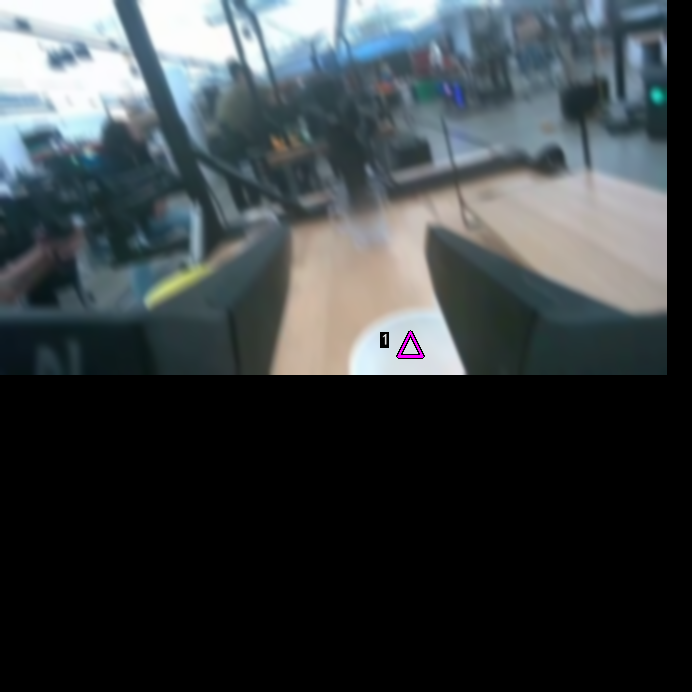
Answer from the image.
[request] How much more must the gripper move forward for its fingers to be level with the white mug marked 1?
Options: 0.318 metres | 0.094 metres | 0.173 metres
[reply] 0.094 metres
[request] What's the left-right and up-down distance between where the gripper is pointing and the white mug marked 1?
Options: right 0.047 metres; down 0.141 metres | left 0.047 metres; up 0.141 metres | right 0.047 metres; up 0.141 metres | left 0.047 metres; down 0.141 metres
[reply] right 0.047 metres; down 0.141 metres
